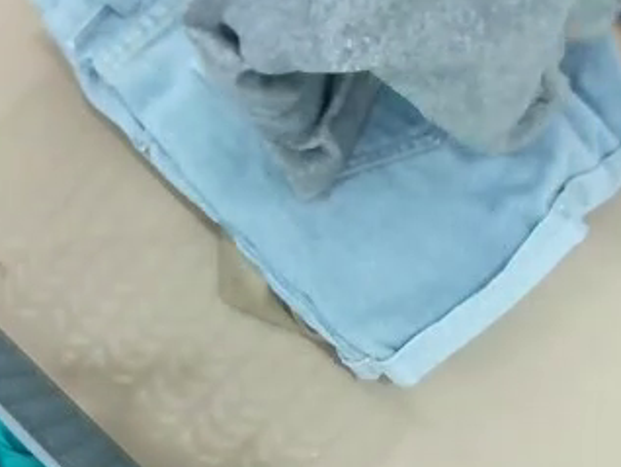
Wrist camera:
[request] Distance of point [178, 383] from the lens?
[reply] 40.1 cm
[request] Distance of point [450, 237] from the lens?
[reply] 38.3 cm
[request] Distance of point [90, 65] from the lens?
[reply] 36.6 cm
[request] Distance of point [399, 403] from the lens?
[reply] 41.8 cm
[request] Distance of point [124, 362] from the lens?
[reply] 39.8 cm
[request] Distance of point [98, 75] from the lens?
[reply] 36.9 cm
